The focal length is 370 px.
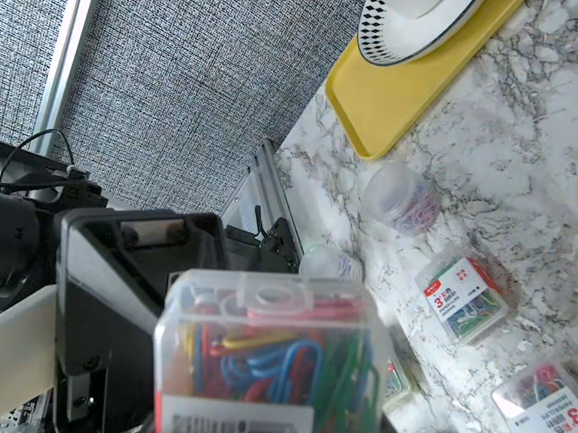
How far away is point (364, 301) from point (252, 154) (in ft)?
2.35

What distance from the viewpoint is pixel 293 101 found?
0.71 metres

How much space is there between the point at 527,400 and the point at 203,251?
9.73 inches

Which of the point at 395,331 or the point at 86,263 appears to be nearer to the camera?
the point at 86,263

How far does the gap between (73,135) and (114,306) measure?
67.1cm

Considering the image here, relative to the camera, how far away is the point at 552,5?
358mm

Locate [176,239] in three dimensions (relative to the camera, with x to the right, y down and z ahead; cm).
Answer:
(-4.9, 0.9, 15.7)

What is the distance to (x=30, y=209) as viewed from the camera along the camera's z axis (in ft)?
0.68

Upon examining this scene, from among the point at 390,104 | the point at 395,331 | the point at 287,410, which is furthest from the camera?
the point at 390,104

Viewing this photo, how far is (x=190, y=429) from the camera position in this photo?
0.237ft

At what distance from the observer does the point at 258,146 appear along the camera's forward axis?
2.511 feet

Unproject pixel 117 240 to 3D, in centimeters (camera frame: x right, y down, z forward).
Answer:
(-6.5, 0.8, 13.5)

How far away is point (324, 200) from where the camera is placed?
550 mm

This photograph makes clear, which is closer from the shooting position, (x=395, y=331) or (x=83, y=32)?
(x=395, y=331)

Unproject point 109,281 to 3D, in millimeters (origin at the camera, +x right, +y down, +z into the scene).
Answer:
(-64, 22, 128)

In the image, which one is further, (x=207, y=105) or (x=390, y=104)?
(x=207, y=105)

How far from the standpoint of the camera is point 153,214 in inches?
6.06

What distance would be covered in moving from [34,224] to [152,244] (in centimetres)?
10.5

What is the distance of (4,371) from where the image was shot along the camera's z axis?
0.14 m

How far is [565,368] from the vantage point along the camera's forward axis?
25.7 centimetres

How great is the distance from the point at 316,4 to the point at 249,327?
25.42 inches

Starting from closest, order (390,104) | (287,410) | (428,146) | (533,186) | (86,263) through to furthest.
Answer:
1. (287,410)
2. (86,263)
3. (533,186)
4. (428,146)
5. (390,104)

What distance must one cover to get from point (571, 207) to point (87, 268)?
0.33 meters
